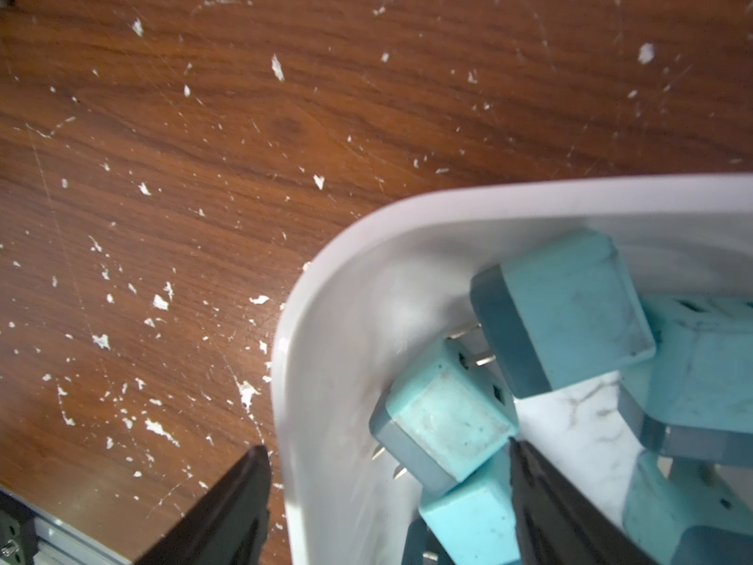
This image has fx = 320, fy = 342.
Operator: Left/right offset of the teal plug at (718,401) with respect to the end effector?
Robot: About 10.2 cm to the right, I think.
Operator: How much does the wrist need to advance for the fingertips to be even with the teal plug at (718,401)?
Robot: About 0.8 cm along the axis.
